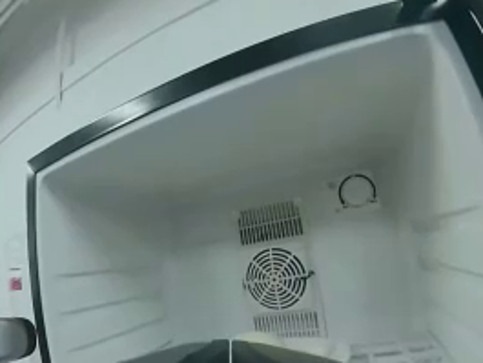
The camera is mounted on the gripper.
How far should the jaws open to grab the round fan at pixel 279,276? Answer in cm. Answer: roughly 7.8cm
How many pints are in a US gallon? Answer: 8 pints
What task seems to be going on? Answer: A robot or hand-held gripper seems to be reaching into an empty white refrigerator-like compartment.
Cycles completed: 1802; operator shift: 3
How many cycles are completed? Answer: 1802 cycles
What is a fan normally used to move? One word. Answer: Air
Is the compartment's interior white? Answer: Yes, it's white.
